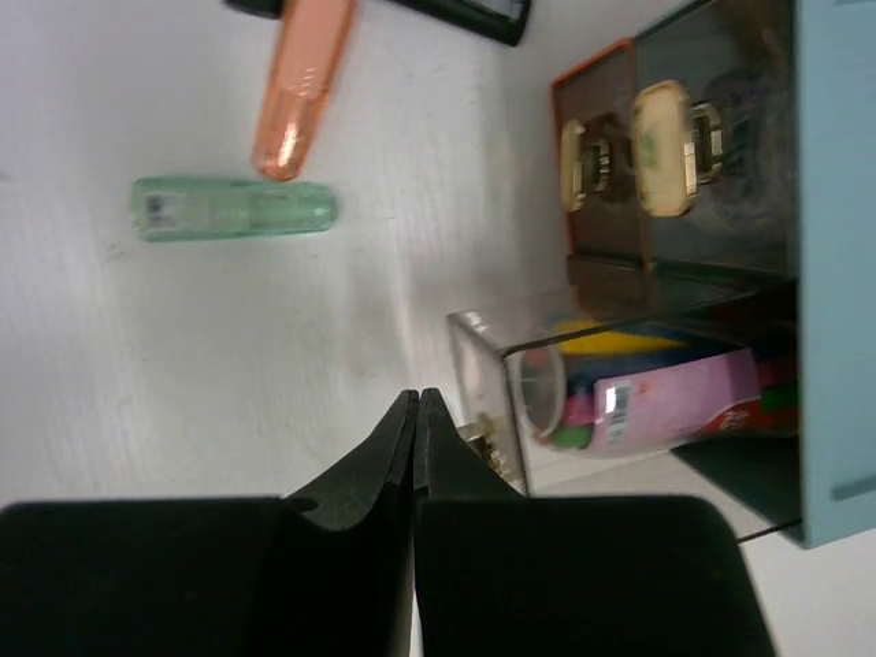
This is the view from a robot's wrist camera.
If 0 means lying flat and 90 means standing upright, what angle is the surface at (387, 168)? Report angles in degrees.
0 deg.
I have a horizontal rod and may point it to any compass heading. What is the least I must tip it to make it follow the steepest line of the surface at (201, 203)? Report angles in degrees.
8 deg.
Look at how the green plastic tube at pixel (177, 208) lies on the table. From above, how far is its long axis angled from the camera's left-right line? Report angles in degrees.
2 deg.
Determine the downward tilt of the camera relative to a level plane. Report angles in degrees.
74 deg.
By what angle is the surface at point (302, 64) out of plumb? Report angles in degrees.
88 deg.
